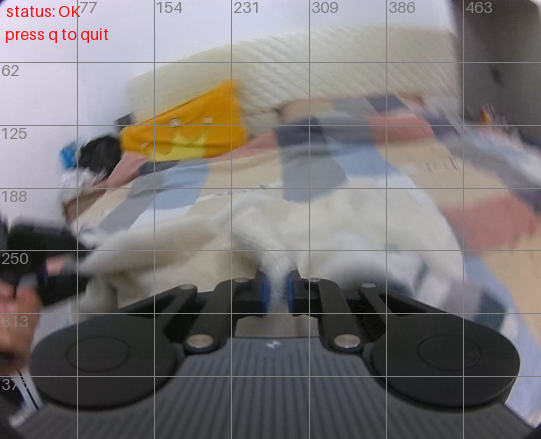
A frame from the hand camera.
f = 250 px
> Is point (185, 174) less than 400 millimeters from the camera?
no
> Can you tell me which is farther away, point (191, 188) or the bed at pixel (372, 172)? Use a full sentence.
Comparing how far point (191, 188) and the bed at pixel (372, 172) are from the camera, the farther is point (191, 188).
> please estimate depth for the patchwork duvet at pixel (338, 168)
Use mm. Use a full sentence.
The distance from the camera to the patchwork duvet at pixel (338, 168) is 695 millimeters.
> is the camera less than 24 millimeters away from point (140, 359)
no
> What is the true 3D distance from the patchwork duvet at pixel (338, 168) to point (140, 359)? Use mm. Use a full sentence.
Going straight from the patchwork duvet at pixel (338, 168) to point (140, 359) covers 699 millimeters.
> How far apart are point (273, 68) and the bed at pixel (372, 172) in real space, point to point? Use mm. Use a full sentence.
A straight line from point (273, 68) to the bed at pixel (372, 172) would be 733 millimeters long.
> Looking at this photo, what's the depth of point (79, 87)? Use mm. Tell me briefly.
Along the camera's viewing axis, point (79, 87) is 1132 millimeters out.
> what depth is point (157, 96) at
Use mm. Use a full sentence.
The distance between the camera and point (157, 96) comes out to 1100 millimeters.
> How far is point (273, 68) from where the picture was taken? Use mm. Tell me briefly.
Measured from the camera, point (273, 68) is 1043 millimeters away.
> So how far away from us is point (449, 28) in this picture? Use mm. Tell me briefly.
Point (449, 28) sits 883 millimeters from the camera.
